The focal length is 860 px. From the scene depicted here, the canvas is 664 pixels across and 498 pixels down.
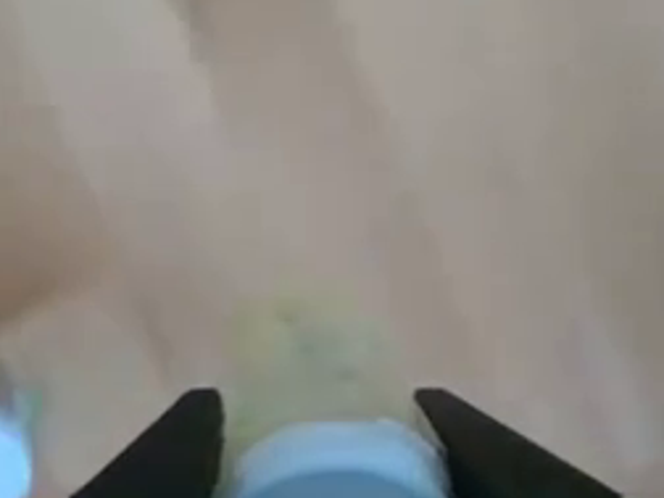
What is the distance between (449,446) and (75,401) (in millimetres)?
192

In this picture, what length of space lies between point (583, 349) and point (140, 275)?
15.3cm

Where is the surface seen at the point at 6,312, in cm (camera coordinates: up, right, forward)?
(-1.9, -9.8, 24.7)

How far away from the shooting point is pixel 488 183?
0.943 ft

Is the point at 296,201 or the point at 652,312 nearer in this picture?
the point at 296,201

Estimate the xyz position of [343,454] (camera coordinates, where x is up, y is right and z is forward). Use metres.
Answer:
(-0.019, 0.001, 0.080)

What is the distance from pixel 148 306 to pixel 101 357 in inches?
0.84

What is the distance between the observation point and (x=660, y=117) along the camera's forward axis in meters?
0.303

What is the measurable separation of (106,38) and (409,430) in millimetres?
196

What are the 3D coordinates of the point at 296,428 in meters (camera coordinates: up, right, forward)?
(-0.018, -0.004, 0.084)

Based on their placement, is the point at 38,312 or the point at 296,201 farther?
the point at 296,201

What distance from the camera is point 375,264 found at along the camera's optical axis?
0.279 m

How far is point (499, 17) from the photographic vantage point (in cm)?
28.5

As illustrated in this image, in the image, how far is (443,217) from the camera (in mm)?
284

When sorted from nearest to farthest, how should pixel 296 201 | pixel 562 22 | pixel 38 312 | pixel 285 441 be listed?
pixel 285 441 → pixel 38 312 → pixel 296 201 → pixel 562 22

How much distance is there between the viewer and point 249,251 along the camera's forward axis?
10.49 inches

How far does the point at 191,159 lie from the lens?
0.260 m

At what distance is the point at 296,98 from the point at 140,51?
0.164 ft

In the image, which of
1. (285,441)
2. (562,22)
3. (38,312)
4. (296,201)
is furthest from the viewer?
(562,22)

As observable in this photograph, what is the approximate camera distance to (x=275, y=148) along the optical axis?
267mm

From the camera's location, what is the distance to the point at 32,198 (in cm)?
24.7

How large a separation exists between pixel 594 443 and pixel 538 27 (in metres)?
0.143

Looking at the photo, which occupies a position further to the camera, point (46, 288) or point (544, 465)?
point (46, 288)
